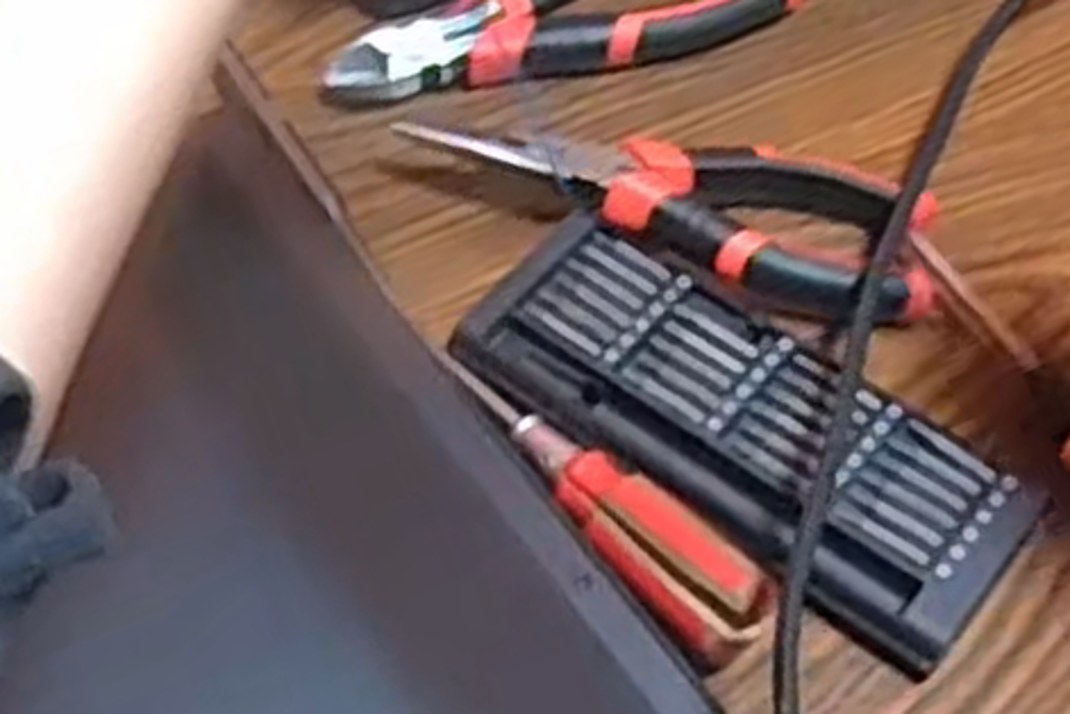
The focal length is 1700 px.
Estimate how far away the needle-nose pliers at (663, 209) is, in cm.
50.5
